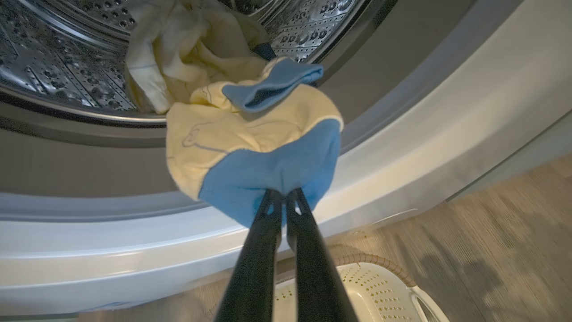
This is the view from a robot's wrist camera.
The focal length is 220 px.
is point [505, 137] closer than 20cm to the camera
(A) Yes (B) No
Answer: A
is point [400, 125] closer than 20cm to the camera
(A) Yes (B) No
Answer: A
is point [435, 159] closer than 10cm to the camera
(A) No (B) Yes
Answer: A
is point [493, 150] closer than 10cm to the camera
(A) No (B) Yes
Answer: A
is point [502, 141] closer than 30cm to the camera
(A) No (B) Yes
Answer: B
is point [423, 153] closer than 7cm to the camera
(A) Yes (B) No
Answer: B
